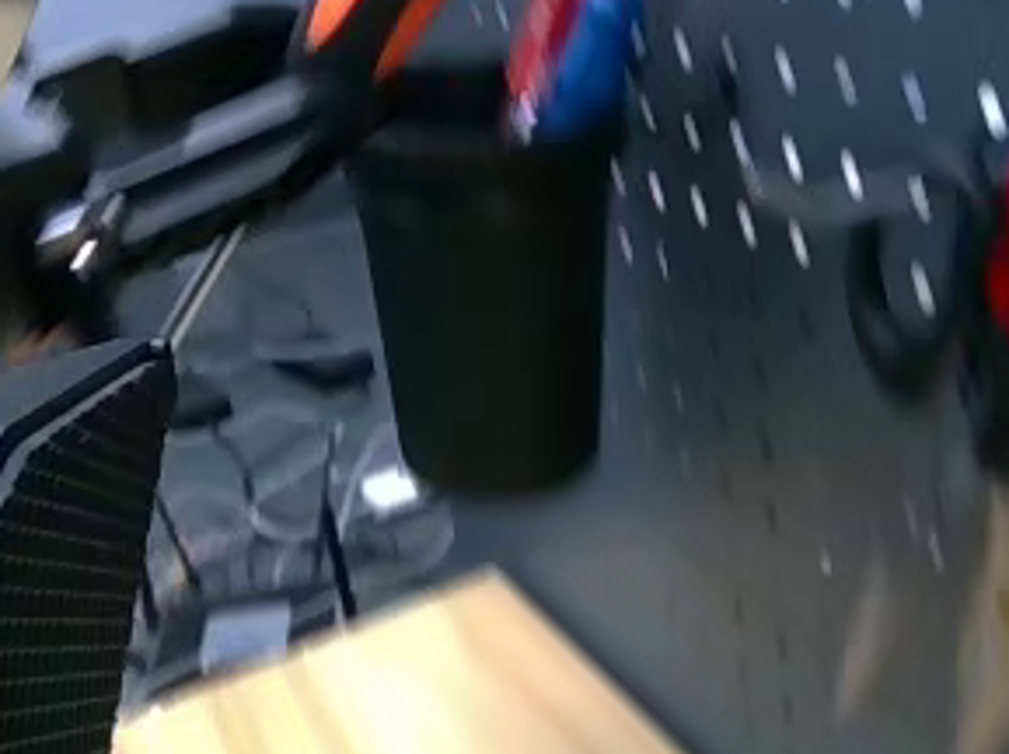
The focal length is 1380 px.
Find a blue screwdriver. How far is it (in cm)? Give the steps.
Location: (584, 12)
Edge pixels: (529, 2), (638, 29)
Span in the image = sqrt((638 - 529)**2 + (29 - 2)**2) = 112 px
Physical span ~ 3.0 cm
Distance = focal length * physical span / span in the image = 1380 * 3.0 / 112 = 37.0 cm
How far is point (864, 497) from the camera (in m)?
0.37
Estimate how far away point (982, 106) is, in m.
0.29
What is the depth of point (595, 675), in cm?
58.6
